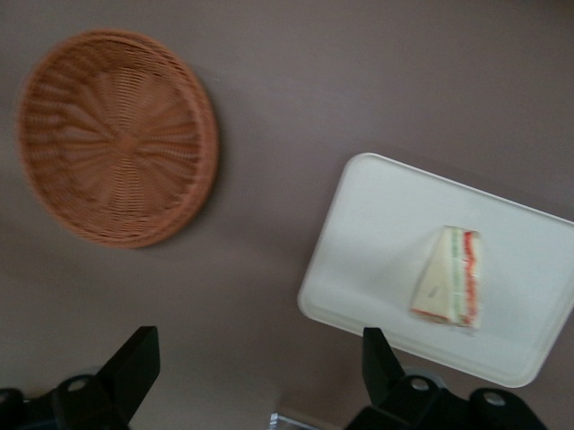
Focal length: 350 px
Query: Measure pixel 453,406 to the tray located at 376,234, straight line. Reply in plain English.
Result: About 16.6in.
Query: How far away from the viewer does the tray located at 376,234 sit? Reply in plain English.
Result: 20.2in from the camera.
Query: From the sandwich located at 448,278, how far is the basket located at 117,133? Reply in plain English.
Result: roughly 21.0in
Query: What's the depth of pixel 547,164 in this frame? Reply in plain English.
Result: 18.7in.
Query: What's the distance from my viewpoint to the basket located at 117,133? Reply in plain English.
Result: About 20.2in.
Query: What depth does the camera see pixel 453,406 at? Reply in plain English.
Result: About 3.9in from the camera.
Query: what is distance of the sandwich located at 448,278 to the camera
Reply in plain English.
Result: It's about 20.1in away.
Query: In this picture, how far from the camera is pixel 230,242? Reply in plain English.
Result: I'd estimate 21.1in.
